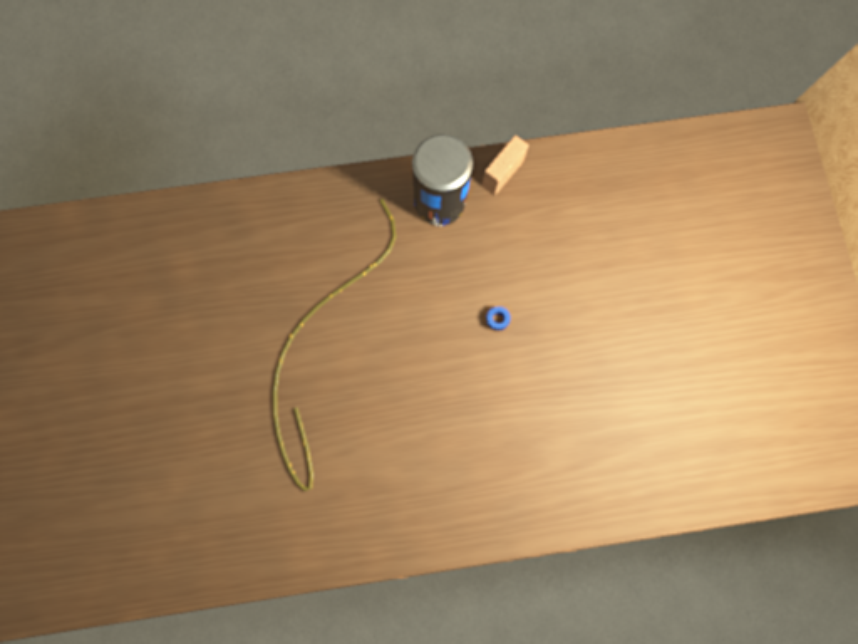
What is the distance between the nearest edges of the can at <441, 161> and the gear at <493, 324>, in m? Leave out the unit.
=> 0.122
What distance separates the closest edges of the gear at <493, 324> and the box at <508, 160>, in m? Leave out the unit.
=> 0.149
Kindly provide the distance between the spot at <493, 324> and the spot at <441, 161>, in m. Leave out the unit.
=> 0.204
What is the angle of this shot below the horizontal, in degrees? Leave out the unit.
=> 79
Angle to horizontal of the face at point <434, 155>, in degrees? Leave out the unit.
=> 0
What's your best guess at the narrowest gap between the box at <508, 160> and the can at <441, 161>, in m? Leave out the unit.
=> 0.026
